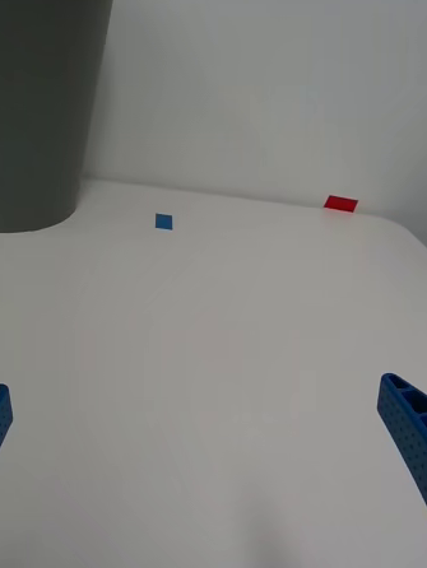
nearest to cam (the spot at (115, 40)|the spot at (296, 392)) ... spot at (296, 392)
excess range of the gray bin near (0, 96) relative to the spot at (133, 552) (cm) ... 16.9
camera range to the spot at (253, 406) (cm) ... 32.3
farther from lens, the spot at (286, 140) or the spot at (170, 395) ... spot at (286, 140)
dist the spot at (253, 406) to the gray bin near (0, 96) (cm) ... 31.6
the spot at (153, 203) range from camera (cm) ... 60.6
distance between the spot at (133, 552) and the spot at (296, 392) (cm) ... 15.3
